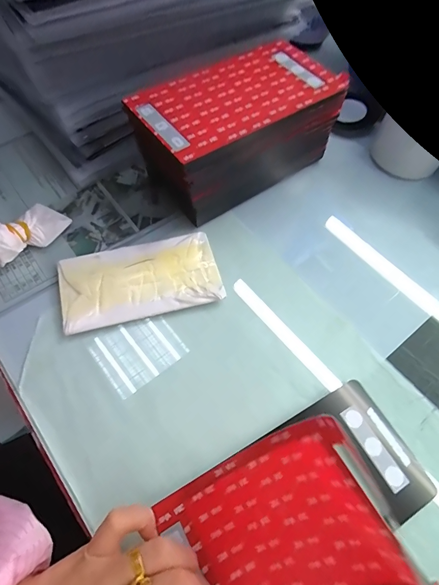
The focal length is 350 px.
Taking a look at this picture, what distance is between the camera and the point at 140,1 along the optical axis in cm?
30.4

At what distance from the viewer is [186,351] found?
320 mm

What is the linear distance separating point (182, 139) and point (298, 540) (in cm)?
31.0

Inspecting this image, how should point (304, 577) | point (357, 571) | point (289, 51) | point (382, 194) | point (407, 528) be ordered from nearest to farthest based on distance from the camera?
point (357, 571) → point (304, 577) → point (407, 528) → point (289, 51) → point (382, 194)

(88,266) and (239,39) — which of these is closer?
(88,266)

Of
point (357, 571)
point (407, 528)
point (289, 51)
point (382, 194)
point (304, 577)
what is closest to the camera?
point (357, 571)

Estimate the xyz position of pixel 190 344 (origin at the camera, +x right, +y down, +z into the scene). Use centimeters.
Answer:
(-2.7, 4.8, 32.2)

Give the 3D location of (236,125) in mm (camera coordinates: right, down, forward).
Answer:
(15, -152, 317)

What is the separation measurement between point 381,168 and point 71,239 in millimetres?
395

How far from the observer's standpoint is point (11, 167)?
1.498 ft

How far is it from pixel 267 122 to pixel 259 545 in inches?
13.20

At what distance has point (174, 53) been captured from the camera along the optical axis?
0.372m

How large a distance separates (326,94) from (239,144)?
116 millimetres

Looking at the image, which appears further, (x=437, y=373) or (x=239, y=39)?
(x=239, y=39)

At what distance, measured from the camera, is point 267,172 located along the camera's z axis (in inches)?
15.25

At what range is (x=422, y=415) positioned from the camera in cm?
30.1

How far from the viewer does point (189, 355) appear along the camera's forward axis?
31.9 centimetres

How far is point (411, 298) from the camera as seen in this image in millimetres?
360

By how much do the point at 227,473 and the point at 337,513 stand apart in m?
0.076

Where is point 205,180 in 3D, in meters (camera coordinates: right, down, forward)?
(-0.013, -0.104, 0.324)

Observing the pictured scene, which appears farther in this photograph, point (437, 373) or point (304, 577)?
point (437, 373)

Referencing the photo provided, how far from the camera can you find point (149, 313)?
32.5 centimetres
